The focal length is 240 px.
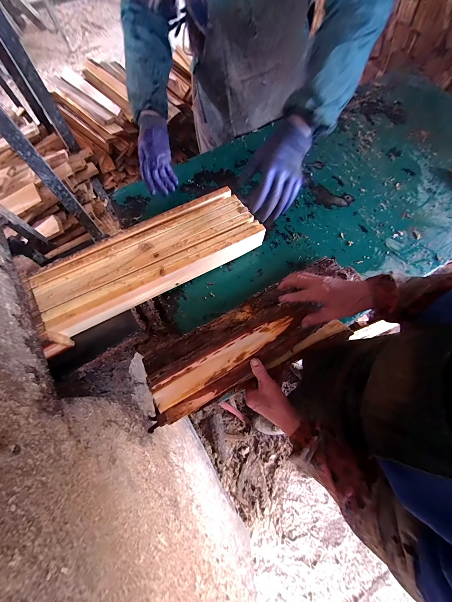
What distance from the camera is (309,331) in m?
0.504

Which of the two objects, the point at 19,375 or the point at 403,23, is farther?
the point at 403,23

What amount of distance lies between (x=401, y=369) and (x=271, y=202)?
1.287ft

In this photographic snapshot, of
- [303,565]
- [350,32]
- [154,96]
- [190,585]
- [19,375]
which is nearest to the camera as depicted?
[19,375]

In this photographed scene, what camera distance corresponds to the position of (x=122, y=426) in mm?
544

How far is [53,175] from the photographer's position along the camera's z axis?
0.623 m

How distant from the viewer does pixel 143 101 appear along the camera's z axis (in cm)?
54.9

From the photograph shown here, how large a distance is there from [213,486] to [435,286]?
1.046 meters

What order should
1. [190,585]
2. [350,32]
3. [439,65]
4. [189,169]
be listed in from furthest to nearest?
[439,65], [189,169], [190,585], [350,32]

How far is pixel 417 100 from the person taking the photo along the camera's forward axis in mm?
773

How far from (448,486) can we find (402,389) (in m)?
0.100

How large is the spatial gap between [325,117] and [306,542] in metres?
1.595

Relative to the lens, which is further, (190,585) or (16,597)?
(190,585)

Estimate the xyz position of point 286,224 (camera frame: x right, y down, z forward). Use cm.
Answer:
(17.0, -21.5, 66.1)

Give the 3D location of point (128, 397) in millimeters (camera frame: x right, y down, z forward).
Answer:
(-271, 269, 656)

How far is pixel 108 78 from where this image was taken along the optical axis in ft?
3.978

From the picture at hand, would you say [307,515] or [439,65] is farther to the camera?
[307,515]

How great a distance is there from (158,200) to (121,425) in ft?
1.993

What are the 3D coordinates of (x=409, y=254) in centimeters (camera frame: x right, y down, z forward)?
(47.6, -12.2, 61.5)

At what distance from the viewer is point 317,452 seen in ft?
1.218

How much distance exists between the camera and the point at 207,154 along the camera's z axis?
29.54 inches

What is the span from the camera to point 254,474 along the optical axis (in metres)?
1.146

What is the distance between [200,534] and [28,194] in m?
1.146
